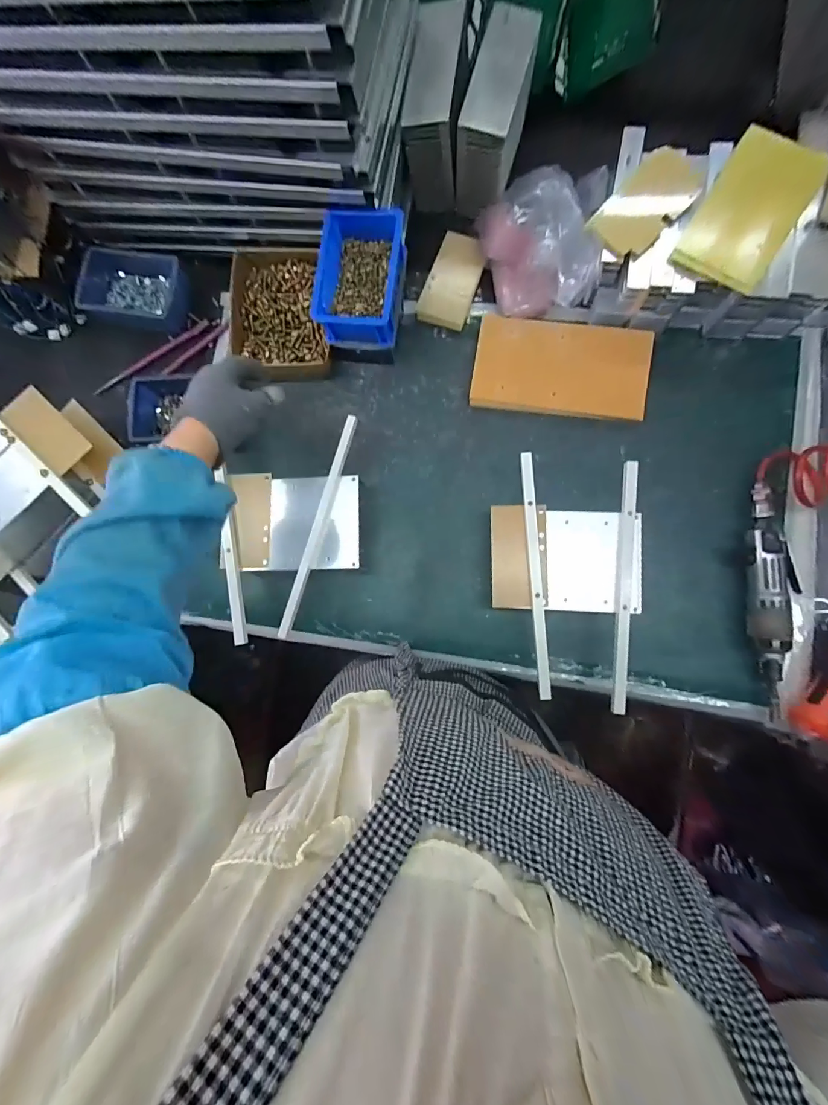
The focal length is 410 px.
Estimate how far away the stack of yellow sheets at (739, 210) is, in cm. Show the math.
Endpoints: (795, 142), (707, 281)
Real span ~ 18.3 cm
Span in pixels = sqrt((795 - 707)**2 + (281 - 142)**2) = 165 px
Distance = focal length * real span / span in pixels = 410 * 18.3 / 165 = 45.5 cm
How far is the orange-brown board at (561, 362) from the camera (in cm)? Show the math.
Endpoints: (473, 359), (649, 377)
Real span ~ 23.5 cm
Span in pixels = sqrt((649 - 473)**2 + (377 - 359)**2) = 177 px
Distance = focal length * real span / span in pixels = 410 * 23.5 / 177 = 54.4 cm
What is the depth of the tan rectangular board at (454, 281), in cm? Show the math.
Endpoints: (467, 235), (437, 327)
Real span ~ 13.5 cm
Span in pixels = sqrt((467 - 437)**2 + (327 - 235)**2) = 97 px
Distance = focal length * real span / span in pixels = 410 * 13.5 / 97 = 57.1 cm
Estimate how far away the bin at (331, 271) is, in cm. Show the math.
Endpoints: (367, 210), (350, 350)
Real span ~ 17.8 cm
Span in pixels = sqrt((367 - 350)**2 + (350 - 210)**2) = 141 px
Distance = focal length * real span / span in pixels = 410 * 17.8 / 141 = 51.8 cm
